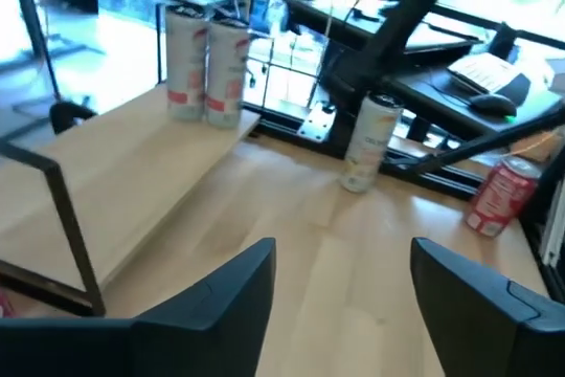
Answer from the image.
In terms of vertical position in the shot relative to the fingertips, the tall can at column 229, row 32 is further up.
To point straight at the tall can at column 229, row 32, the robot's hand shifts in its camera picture up.
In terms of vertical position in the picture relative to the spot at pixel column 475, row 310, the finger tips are further up.
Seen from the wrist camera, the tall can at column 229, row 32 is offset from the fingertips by 12.0 centimetres to the left.
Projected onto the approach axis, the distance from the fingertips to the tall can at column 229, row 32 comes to 39.8 centimetres.
